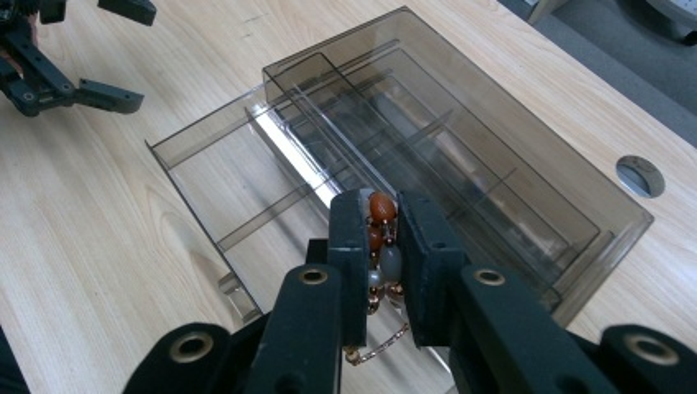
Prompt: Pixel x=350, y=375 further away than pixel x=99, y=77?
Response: no

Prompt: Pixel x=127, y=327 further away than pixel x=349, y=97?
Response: no

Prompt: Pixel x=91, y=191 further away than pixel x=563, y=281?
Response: yes

